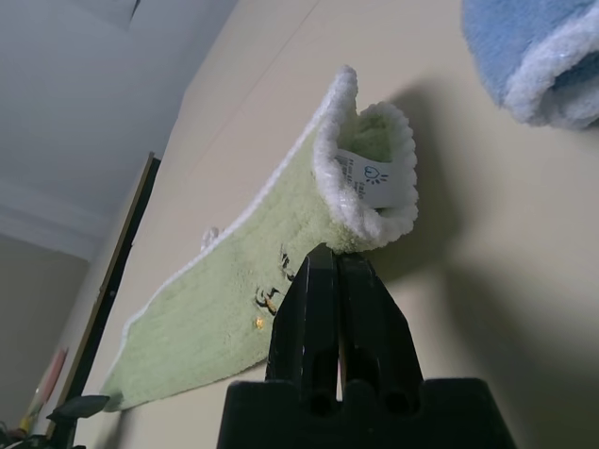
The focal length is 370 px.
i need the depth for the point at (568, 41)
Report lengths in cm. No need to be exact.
The camera is separated from the point at (568, 41) by 8cm.
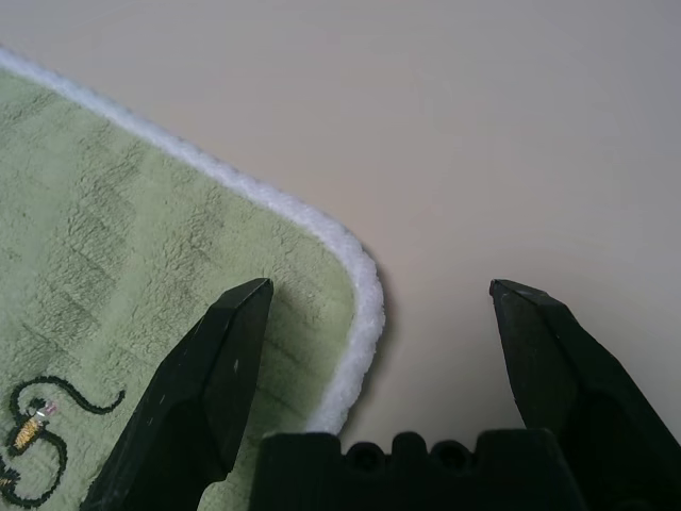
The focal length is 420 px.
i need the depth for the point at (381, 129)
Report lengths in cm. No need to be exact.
The camera is separated from the point at (381, 129) by 16cm.
